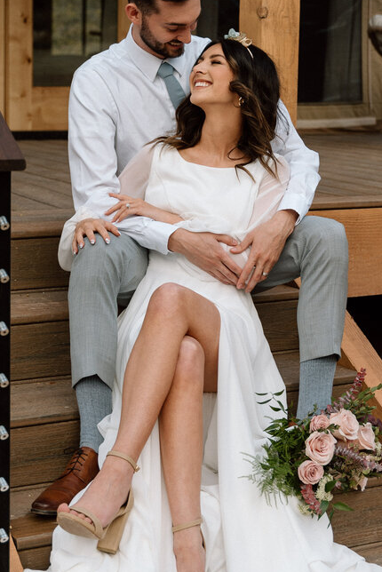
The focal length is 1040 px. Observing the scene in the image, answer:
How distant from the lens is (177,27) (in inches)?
112

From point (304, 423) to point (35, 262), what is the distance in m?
0.97

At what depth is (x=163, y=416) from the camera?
2.26 metres

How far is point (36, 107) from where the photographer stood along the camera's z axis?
548cm

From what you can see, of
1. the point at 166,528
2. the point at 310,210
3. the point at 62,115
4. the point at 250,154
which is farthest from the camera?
the point at 62,115

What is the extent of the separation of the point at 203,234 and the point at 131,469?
2.14 ft

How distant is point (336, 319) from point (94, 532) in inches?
32.4

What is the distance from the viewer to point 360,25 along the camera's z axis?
20.2ft

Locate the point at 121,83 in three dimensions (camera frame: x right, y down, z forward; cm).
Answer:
(-19, -57, 288)

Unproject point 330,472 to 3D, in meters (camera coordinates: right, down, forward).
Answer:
(0.31, 0.41, 2.31)

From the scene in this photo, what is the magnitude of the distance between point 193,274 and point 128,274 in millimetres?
159

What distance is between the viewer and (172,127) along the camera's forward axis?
2.94 m

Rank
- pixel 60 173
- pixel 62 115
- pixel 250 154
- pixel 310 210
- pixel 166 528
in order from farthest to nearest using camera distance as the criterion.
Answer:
pixel 62 115 > pixel 60 173 > pixel 310 210 > pixel 250 154 > pixel 166 528

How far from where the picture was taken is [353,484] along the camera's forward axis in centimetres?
234

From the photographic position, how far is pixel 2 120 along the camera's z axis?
1.78 m

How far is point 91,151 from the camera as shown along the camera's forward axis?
274 cm

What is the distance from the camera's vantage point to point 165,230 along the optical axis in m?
2.54

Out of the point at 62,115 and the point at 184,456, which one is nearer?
the point at 184,456

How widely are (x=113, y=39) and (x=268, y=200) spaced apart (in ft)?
10.6

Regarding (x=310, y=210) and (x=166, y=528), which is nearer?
(x=166, y=528)

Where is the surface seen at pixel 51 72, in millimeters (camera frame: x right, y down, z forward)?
(-740, -1138, 5502)

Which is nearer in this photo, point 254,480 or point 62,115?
point 254,480

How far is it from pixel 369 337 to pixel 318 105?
194 cm
